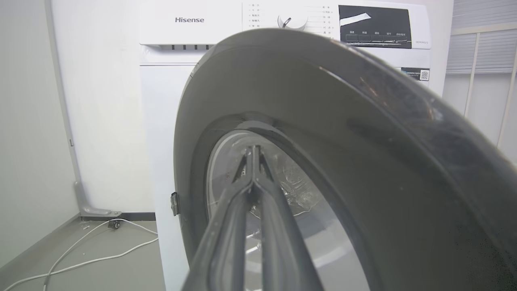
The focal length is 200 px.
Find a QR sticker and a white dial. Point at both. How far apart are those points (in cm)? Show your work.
QR sticker: at (424, 72), depth: about 40.4 cm
White dial: at (293, 17), depth: about 37.7 cm
Offset across the image: about 29.9 cm
Depth offset = 40.4 - 37.7 = 2.7 cm
Straight-line distance = sqrt(offset across the image^2 + depth offset^2) = sqrt(29.9^2 + 2.7^2) = 30.0 cm
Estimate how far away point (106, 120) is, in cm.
95.1
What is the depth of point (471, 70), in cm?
123.3
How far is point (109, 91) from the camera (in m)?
0.919
